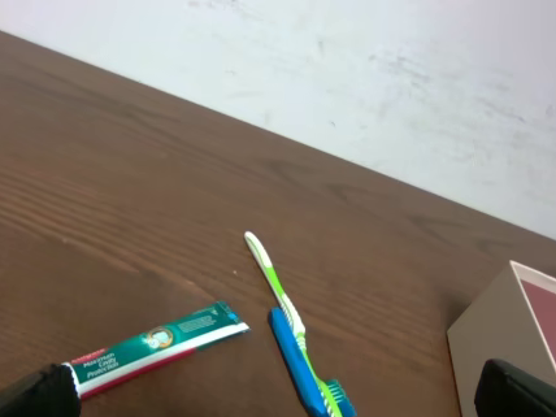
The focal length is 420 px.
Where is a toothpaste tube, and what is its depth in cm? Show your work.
Position in the image: (117, 363)
Edge pixels: (149, 331), (163, 364)
Apparent size = sqrt((163 - 149)**2 + (364 - 331)**2) = 36 px
True size ~ 2.1 cm
Distance from the camera = focal length * true size / apparent size = 420 * 2.1 / 36 = 24.5 cm
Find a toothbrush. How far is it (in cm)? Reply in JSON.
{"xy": [337, 403], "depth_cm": 27.4}
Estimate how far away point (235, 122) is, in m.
0.588
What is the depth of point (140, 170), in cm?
42.5
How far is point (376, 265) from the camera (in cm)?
42.8
